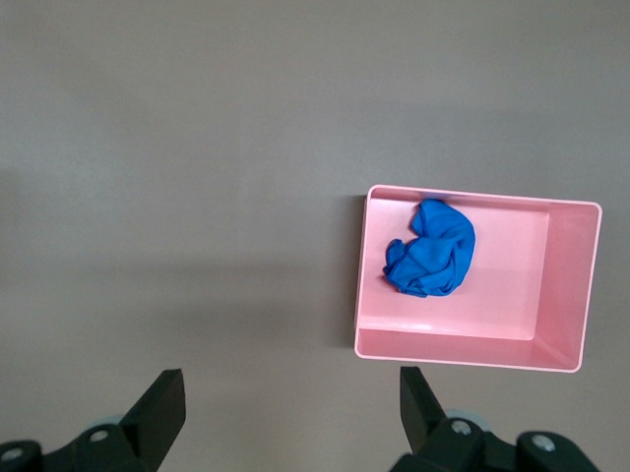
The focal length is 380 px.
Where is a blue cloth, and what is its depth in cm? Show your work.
Location: (430, 248)
Opposite edges: (404, 292), (462, 214)
Apparent size = √((462 - 404)² + (292 - 214)²) = 97 px
True size ≈ 15.3 cm
Depth = focal length × true size / apparent size = 380 × 15.3 / 97 = 59.9 cm
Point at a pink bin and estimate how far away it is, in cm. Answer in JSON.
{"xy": [571, 285], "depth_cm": 56.2}
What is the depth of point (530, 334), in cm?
63.4
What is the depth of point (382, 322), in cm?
63.2
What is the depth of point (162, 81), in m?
0.60
